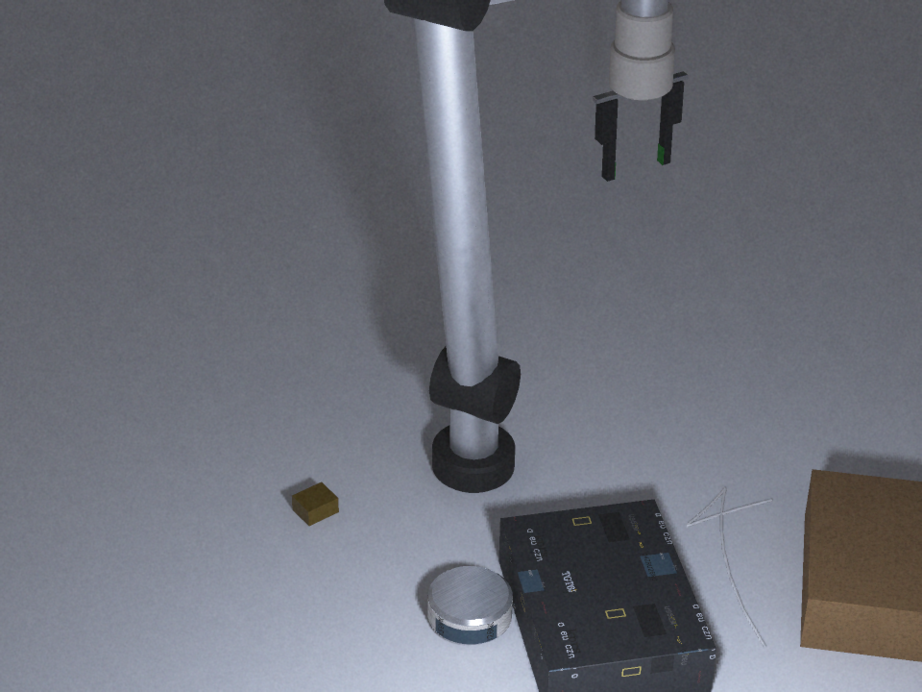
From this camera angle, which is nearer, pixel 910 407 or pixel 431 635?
pixel 431 635

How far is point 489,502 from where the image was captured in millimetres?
2145

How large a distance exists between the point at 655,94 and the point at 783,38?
0.74 metres

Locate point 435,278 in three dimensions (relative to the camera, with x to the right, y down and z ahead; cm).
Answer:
(-3.2, -8.5, 247.9)

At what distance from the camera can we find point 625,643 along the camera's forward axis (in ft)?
6.21

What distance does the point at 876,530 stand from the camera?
2018 millimetres

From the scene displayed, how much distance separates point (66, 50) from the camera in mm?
2933

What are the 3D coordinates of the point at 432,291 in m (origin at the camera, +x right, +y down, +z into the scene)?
(-0.035, -0.067, 2.456)

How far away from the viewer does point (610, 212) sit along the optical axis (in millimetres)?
2603

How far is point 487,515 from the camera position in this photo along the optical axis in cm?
212.7

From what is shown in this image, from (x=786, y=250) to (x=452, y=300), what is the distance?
69.5 centimetres

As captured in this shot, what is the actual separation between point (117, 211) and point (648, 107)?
0.77m

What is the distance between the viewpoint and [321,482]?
2135 millimetres

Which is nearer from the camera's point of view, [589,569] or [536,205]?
[589,569]

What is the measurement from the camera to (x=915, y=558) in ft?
6.51

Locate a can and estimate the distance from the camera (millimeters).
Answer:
[470, 605], 1969 millimeters

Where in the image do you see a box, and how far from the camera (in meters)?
[605, 602], 1.936 meters

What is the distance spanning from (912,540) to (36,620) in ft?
2.92

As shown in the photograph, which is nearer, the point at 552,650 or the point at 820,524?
the point at 552,650
